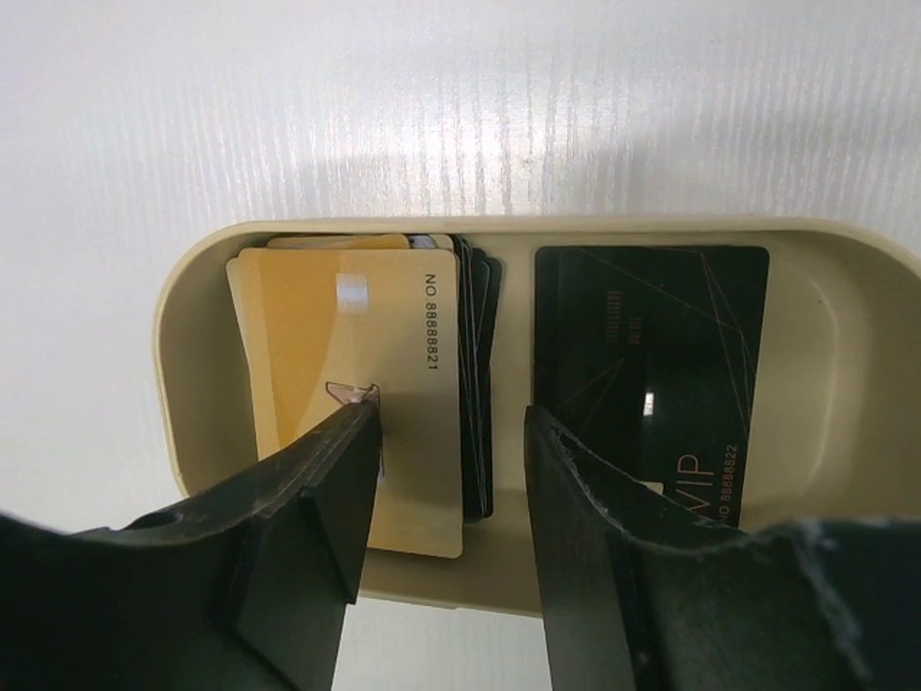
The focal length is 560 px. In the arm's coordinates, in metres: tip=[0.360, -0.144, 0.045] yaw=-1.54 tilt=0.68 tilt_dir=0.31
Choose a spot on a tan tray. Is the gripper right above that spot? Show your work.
Tan tray: at (849, 375)
Going straight down, the gripper lands at: (447, 401)
Offset right in the picture ≈ 0.105 m
Offset up in the picture ≈ 0.009 m
Picture right, in the arm's axes = (cos(yaw), sin(yaw)) = (cos(-1.54), sin(-1.54)) = (0.031, -1.000)
Picture up, in the arm's axes = (-sin(yaw), cos(yaw)) = (1.000, 0.031)
Move = offset right · picture right + offset up · picture up = 0.105 · (0.031, -1.000) + 0.009 · (1.000, 0.031) = (0.012, -0.105) m
Target = tip + move = (0.360, -0.144) + (0.012, -0.105) = (0.372, -0.249) m
Length of the move = √(0.012² + (-0.105)²) = 0.106 m
Lined up (within 0.02 m)? 0.106 ≥ 0.02, so no
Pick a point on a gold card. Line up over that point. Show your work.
Gold card: at (347, 389)
Going straight down, the gripper lands at: (447, 401)
Offset right in the picture ≈ -0.028 m
Offset up in the picture ≈ 0.003 m
Picture right, in the arm's axes = (cos(yaw), sin(yaw)) = (cos(-1.54), sin(-1.54)) = (0.031, -1.000)
Picture up, in the arm's axes = (-sin(yaw), cos(yaw)) = (1.000, 0.031)
Move = offset right · picture right + offset up · picture up = -0.028 · (0.031, -1.000) + 0.003 · (1.000, 0.031) = (0.002, 0.028) m
Target = tip + move = (0.360, -0.144) + (0.002, 0.028) = (0.362, -0.116) m
Length of the move = √(0.002² + 0.028²) = 0.028 m
Lined up to begin with (within 0.02 m)? 0.028 ≥ 0.02, so no
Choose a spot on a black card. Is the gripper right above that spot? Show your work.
Black card: at (648, 367)
Going straight down, the gripper lands at: (447, 401)
Offset right in the picture ≈ 0.053 m
Offset up in the picture ≈ 0.007 m
Picture right, in the arm's axes = (cos(yaw), sin(yaw)) = (cos(-1.54), sin(-1.54)) = (0.031, -1.000)
Picture up, in the arm's axes = (-sin(yaw), cos(yaw)) = (1.000, 0.031)
Move = offset right · picture right + offset up · picture up = 0.053 · (0.031, -1.000) + 0.007 · (1.000, 0.031) = (0.009, -0.053) m
Target = tip + move = (0.360, -0.144) + (0.009, -0.053) = (0.369, -0.197) m
Length of the move = √(0.009² + (-0.053)²) = 0.054 m
Lined up (within 0.02 m)? 0.054 ≥ 0.02, so no
